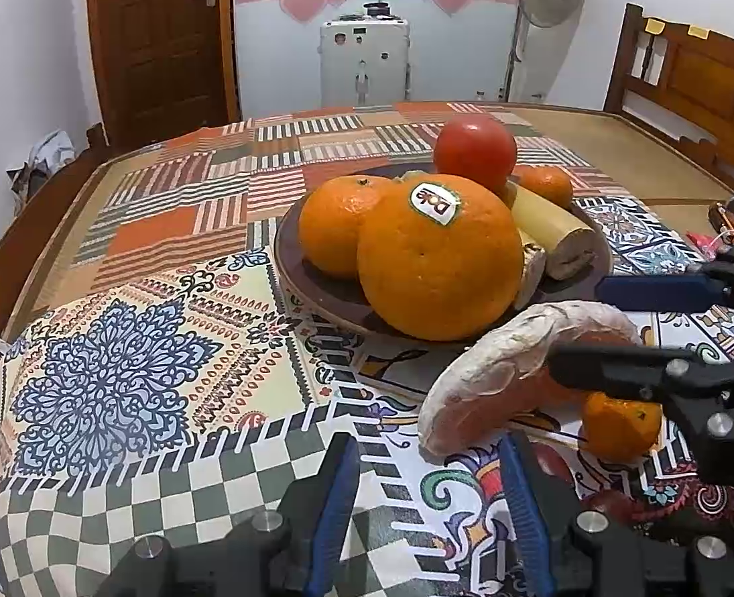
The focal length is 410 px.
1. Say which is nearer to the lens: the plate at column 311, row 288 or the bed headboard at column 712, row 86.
The plate.
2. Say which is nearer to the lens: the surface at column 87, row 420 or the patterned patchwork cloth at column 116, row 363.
The surface at column 87, row 420.
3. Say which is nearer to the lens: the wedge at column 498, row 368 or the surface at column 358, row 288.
The wedge at column 498, row 368.
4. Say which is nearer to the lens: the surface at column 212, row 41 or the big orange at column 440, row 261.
The big orange at column 440, row 261.
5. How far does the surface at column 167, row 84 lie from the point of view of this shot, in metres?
About 2.119 metres.
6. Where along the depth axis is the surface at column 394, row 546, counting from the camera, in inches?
About 4.9 inches.
